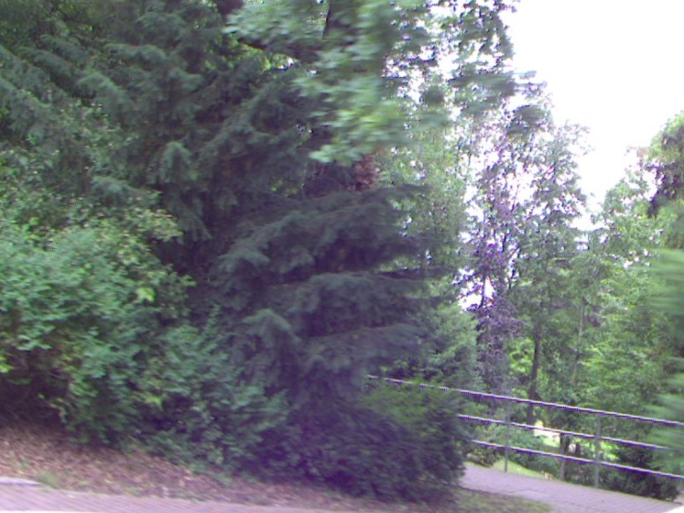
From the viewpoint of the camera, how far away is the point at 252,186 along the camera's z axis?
37.0 ft

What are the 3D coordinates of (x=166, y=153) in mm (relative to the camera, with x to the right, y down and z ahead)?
(-1791, -1009, 9593)

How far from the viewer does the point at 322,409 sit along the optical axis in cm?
1115

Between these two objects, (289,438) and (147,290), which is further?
(289,438)

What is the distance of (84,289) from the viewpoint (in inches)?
326

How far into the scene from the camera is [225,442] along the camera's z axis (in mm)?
9357

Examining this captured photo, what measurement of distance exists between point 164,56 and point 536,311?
47.3 m

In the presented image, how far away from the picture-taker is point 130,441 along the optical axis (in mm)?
8752

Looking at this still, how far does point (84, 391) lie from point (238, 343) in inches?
96.1

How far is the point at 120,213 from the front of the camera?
9.61 metres

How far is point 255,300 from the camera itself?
10.1 m

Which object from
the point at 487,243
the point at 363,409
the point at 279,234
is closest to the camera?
the point at 279,234

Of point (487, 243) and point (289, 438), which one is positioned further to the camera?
point (487, 243)

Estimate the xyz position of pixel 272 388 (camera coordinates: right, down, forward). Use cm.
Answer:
(-74, 140, 991)

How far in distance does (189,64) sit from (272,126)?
57.7 inches

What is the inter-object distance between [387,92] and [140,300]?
3.36 metres

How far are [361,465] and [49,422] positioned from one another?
142 inches

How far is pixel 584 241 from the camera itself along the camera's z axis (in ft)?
158

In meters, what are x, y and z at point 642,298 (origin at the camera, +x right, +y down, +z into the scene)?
(10.59, 1.42, 31.06)

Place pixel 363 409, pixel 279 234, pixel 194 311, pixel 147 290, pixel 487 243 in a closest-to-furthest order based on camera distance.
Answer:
1. pixel 147 290
2. pixel 279 234
3. pixel 194 311
4. pixel 363 409
5. pixel 487 243

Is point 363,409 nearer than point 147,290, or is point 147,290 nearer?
point 147,290

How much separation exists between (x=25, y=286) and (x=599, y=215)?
38.9 m

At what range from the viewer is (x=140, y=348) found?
8999 mm
